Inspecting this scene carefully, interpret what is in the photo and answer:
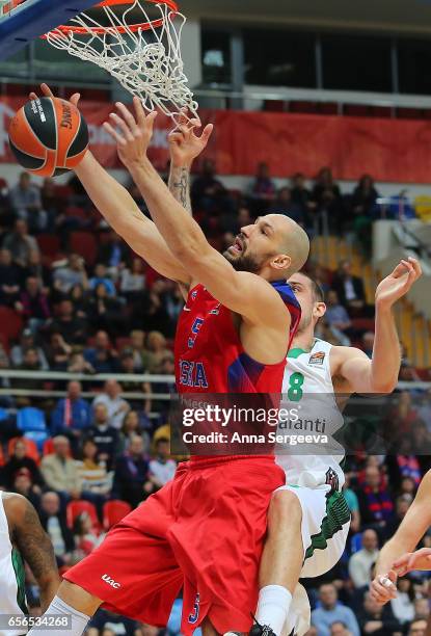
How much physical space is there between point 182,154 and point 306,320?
1891 mm

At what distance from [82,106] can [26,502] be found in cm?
2275

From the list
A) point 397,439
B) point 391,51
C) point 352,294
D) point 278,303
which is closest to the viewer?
point 278,303

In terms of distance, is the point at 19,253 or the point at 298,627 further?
the point at 19,253

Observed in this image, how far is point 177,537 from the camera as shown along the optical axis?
934cm

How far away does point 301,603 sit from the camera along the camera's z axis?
1044 centimetres

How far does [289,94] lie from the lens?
37.4m

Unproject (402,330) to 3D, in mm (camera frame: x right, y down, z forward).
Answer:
(2949, 205, 33033)

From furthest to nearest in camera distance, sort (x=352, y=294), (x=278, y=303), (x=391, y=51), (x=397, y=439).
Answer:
(x=391, y=51) > (x=352, y=294) > (x=397, y=439) > (x=278, y=303)

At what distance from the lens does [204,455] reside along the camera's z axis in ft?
31.7

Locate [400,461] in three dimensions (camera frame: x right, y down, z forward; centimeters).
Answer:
(224, 174, 2534)

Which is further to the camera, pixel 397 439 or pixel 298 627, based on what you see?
pixel 397 439

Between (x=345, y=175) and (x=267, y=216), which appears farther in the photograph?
(x=345, y=175)

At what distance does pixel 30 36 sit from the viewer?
10353 mm

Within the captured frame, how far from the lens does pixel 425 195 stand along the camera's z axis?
36.6 m

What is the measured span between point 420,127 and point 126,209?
26.3 meters

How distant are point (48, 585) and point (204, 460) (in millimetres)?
1023

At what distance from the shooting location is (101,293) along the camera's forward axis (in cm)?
2747

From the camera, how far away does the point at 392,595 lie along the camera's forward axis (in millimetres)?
9142

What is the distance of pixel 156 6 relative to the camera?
36.2 feet

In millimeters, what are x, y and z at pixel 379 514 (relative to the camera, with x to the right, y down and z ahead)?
(1838, 2204, 23450)

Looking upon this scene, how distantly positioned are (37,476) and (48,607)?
452 inches

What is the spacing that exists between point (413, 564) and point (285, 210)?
77.5 ft
